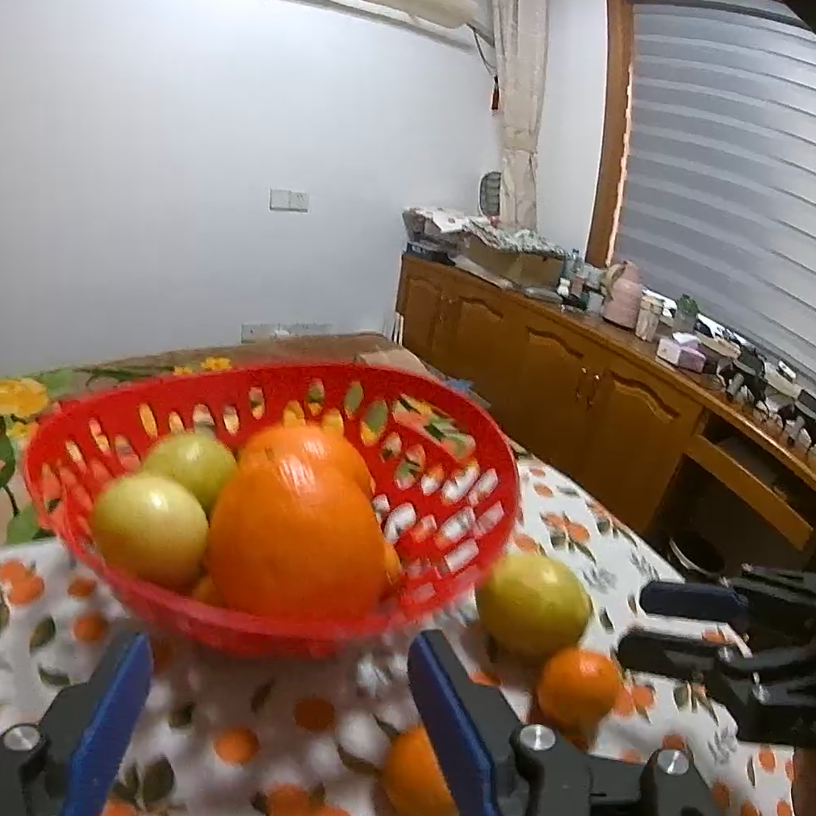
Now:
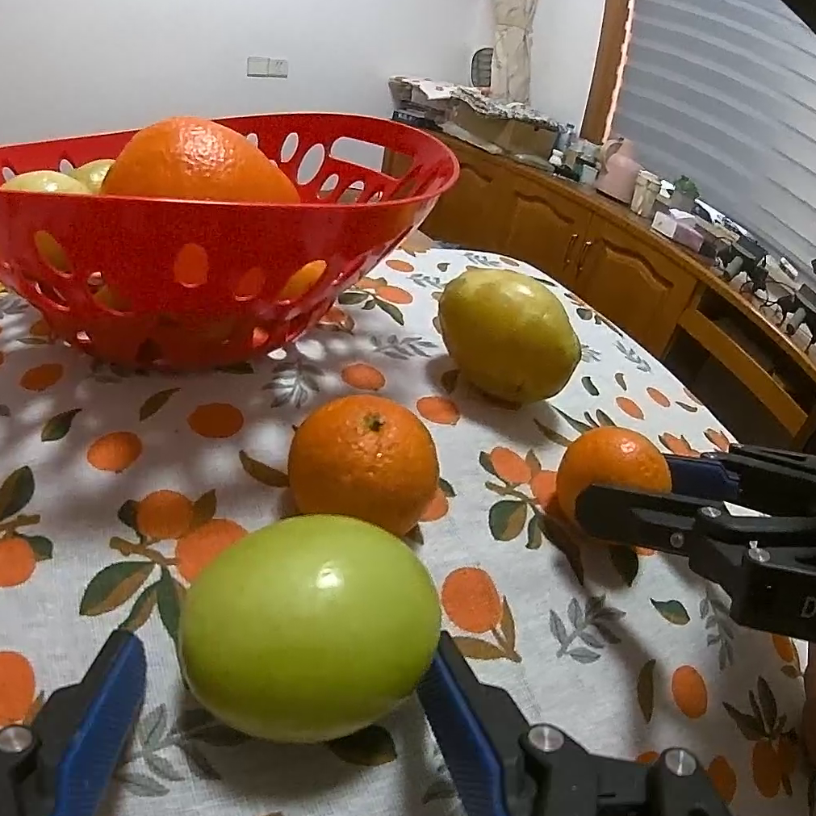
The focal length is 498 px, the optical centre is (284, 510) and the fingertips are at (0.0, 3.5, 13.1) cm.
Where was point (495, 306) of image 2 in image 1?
[520, 600]
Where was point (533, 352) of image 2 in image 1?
[551, 632]
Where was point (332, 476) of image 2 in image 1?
[421, 793]
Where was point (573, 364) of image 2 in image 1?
[587, 619]
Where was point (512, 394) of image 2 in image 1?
[540, 657]
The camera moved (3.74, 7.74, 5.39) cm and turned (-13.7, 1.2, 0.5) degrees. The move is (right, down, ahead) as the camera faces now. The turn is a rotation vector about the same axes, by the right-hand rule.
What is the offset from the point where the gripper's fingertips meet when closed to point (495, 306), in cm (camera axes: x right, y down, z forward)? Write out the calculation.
In image 1: (520, 600)
Lens distortion: too large to triangulate
Depth ≈ 18.3 cm
Right of the camera ≈ 8.9 cm
Down from the camera ≈ -8.6 cm
From the fingertips = (right, down, depth) − fingertips = (8.9, -8.6, 18.3) − (0.0, 3.5, 13.1) = (8.9, -12.1, 5.2) cm
Between the fingers? no
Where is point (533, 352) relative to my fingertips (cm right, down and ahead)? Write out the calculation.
In image 1: (551, 632)
Lens distortion: too large to triangulate
Depth ≈ 18.2 cm
Right of the camera ≈ 10.4 cm
Down from the camera ≈ -6.6 cm
From the fingertips = (right, down, depth) − fingertips = (10.4, -6.6, 18.2) − (0.0, 3.5, 13.1) = (10.4, -10.1, 5.1) cm
Between the fingers? no
